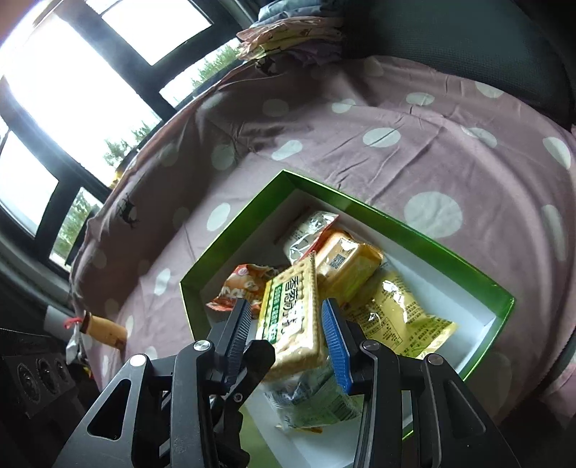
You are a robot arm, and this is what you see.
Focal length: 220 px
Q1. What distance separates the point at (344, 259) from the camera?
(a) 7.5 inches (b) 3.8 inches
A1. a

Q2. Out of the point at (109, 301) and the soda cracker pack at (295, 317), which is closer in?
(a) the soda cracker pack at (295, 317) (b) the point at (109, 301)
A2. a

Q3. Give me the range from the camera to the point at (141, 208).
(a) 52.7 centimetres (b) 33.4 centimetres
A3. a

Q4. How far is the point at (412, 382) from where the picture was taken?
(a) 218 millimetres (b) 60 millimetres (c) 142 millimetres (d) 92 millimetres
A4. b

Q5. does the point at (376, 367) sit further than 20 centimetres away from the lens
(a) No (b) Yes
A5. a

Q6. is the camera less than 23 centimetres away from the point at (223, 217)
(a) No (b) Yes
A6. a

